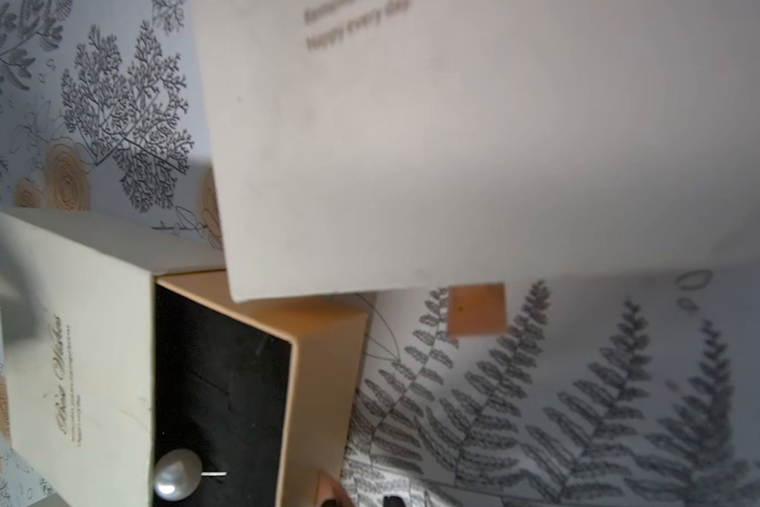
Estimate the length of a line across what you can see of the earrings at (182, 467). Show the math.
Real span ≈ 1.3 cm
Endpoints: (172, 450), (195, 489)
Span in pixels = √((195 − 172)² + (489 − 450)²) = 45 px
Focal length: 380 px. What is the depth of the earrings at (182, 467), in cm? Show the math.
Distance from the camera = focal length × real span / span in pixels = 380 × 1.3 / 45 = 11.0 cm
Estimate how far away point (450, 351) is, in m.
0.094
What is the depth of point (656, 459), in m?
0.076
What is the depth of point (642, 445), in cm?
7.7
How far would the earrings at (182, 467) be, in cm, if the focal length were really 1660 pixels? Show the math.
Distance from the camera = focal length × real span / span in pixels = 1660 × 1.3 / 45 = 48.0 cm
